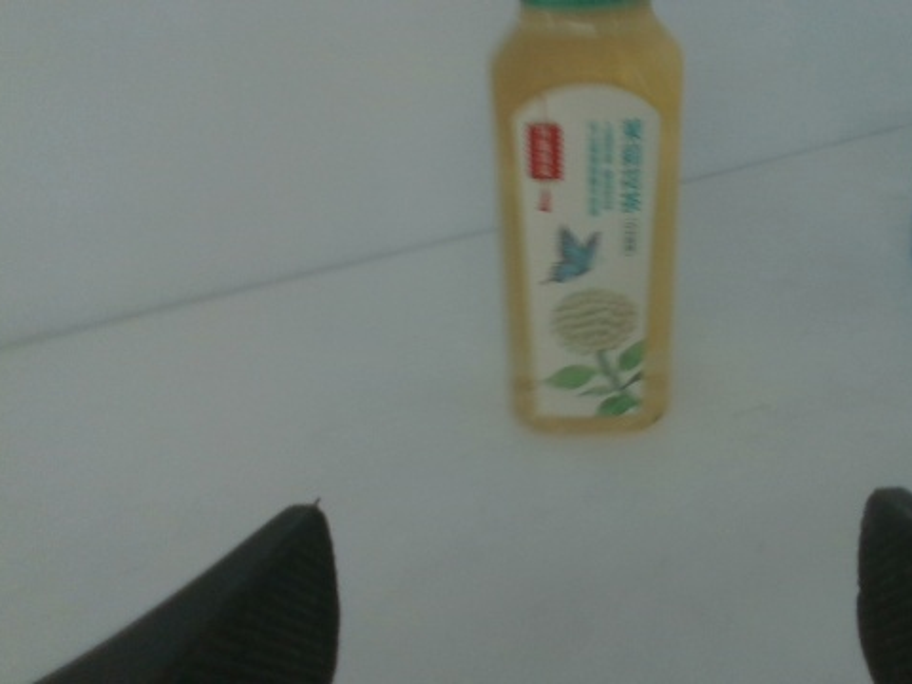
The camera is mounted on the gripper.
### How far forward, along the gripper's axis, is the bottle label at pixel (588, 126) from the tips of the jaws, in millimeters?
roughly 159 mm

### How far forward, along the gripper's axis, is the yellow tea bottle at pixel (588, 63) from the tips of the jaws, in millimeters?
roughly 162 mm

